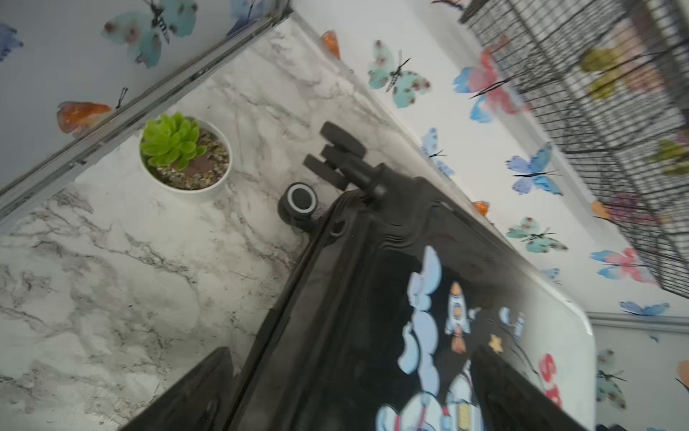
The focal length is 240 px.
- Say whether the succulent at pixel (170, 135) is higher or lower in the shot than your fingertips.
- higher
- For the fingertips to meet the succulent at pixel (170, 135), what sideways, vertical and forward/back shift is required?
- left 19.0 cm, up 4.6 cm, forward 20.8 cm
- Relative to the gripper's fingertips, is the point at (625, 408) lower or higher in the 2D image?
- lower
